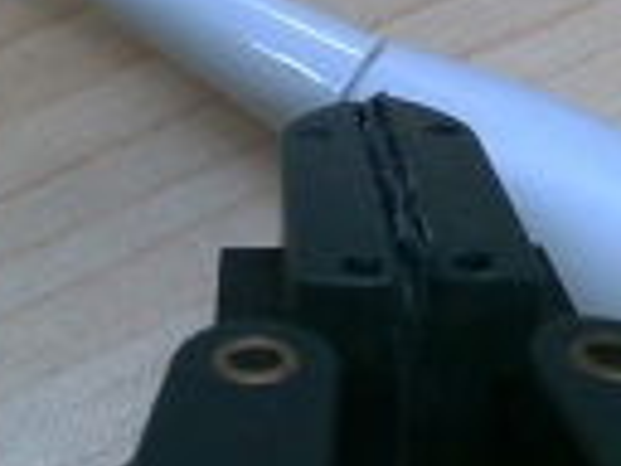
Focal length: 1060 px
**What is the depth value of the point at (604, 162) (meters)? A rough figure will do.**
That's 0.10 meters.

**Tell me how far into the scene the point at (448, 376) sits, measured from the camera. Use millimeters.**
Looks like 78 millimeters.

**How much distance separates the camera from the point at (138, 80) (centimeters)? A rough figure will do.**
13 centimeters from the camera.

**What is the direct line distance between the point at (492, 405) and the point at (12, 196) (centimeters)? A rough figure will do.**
They're about 7 centimeters apart.

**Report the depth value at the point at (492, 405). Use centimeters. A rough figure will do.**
8 centimeters from the camera.

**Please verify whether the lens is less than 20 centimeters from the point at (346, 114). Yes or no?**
yes

